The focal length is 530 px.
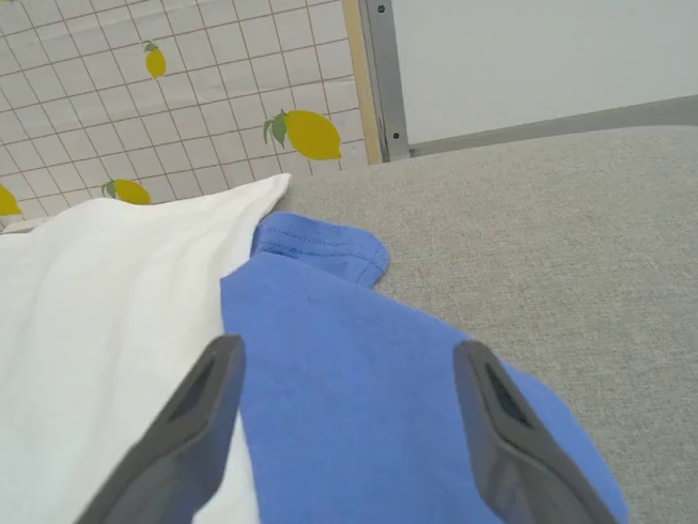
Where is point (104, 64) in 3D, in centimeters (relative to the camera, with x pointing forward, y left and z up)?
(80.4, 36.9, 29.7)

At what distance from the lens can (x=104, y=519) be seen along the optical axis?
0.06 meters

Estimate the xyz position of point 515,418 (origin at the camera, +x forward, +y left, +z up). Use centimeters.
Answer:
(8.5, -2.7, -2.6)

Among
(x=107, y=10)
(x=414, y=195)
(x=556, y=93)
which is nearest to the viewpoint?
(x=414, y=195)

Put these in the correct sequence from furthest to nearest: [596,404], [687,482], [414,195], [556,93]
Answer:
[556,93], [414,195], [596,404], [687,482]

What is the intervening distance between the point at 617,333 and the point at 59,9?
0.85 meters

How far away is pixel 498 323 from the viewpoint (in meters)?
0.22

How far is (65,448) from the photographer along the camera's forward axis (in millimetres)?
200

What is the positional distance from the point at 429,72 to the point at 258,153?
34.7 centimetres

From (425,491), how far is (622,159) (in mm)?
262

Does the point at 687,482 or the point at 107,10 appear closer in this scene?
the point at 687,482

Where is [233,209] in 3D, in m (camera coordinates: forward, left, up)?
(0.350, 0.076, 0.034)

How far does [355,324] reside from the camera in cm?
21.4

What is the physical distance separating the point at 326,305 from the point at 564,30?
90.7 centimetres

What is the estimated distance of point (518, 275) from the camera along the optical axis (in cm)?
24.5

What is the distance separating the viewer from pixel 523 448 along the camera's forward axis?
77mm

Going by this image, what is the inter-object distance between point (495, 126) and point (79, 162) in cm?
75.6

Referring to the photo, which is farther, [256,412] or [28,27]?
[28,27]

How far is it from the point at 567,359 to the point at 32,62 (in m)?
0.89

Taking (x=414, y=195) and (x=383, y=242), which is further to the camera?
(x=414, y=195)

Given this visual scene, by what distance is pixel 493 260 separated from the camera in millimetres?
256

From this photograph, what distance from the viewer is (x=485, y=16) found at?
0.93 m

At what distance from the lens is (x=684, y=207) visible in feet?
0.90
